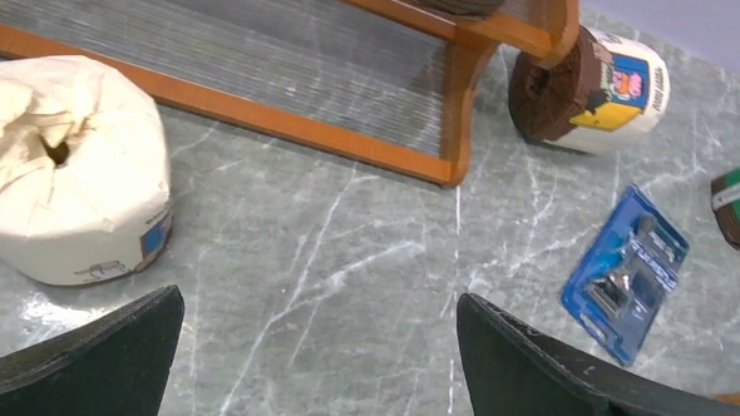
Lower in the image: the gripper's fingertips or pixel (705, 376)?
pixel (705, 376)
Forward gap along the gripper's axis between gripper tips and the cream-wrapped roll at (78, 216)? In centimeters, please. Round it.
9 cm
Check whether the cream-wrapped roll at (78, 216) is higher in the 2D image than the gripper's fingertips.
yes
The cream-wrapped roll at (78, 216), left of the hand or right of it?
left
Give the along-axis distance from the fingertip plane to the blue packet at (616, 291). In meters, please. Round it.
0.20 m
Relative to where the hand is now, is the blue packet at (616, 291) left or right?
right
